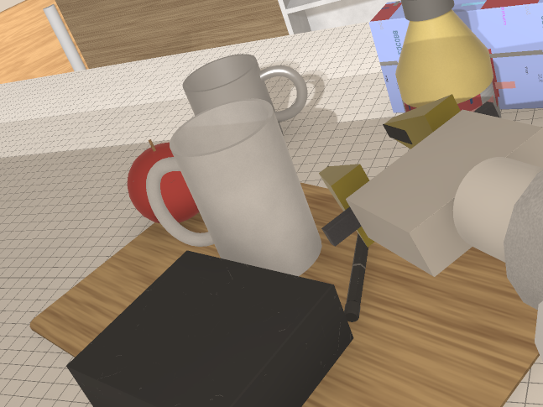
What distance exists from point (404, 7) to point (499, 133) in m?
0.139

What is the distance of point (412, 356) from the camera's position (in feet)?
1.406

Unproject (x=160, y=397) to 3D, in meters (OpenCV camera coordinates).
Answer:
(-0.059, 0.103, 0.402)

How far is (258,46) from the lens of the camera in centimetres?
94.5

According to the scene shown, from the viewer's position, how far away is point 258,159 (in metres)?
0.478

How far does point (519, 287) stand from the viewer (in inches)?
10.62

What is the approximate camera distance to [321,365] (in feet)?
1.422

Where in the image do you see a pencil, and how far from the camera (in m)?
(356, 281), 0.485 m

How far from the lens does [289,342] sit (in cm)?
40.8

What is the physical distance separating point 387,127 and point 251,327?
138 millimetres

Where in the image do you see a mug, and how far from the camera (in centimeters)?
(240, 188), 48.2 centimeters

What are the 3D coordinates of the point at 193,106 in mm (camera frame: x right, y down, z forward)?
(-71, -88, 688)

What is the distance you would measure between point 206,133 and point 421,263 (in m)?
0.246

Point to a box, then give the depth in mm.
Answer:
[215,344], 423 mm

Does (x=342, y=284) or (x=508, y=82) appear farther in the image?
(x=508, y=82)

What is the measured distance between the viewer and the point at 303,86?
687 millimetres

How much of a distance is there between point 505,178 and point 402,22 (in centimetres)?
35.5

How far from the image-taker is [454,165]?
1.112 ft

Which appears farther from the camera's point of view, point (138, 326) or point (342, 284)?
point (342, 284)

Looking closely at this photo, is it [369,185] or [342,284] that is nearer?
[369,185]
